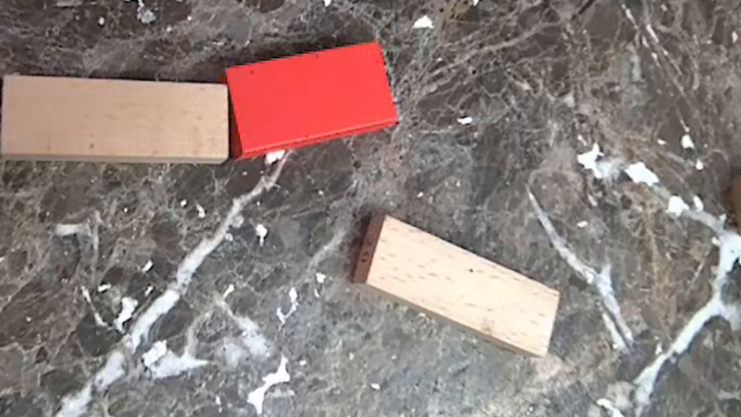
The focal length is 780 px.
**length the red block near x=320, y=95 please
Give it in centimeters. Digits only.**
6.0

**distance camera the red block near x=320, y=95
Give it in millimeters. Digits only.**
281

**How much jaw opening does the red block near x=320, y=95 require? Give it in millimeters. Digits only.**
30

